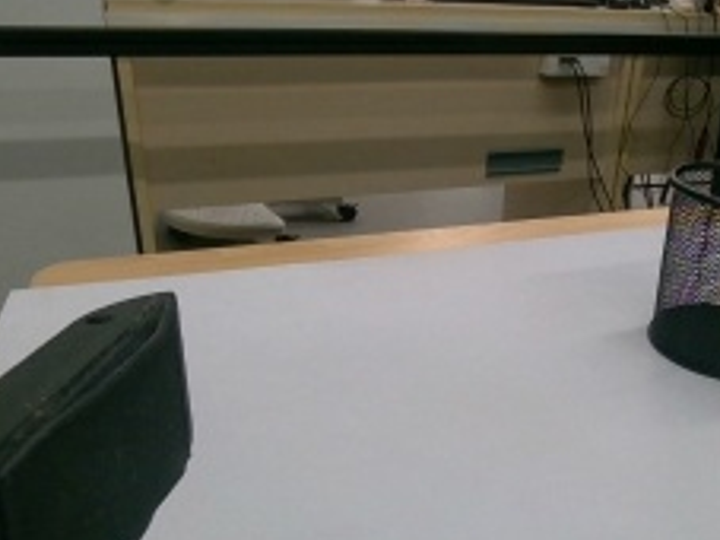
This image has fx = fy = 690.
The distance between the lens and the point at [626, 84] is 1.648 m.
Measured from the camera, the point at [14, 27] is 1.051 m away.
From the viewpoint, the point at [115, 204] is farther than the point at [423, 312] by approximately 1.026 m.
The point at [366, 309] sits 0.430 m from the camera.
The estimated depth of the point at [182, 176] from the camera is 1.504 m.
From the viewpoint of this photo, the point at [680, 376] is 0.354 m away.
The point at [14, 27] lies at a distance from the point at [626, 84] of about 1.306 m.
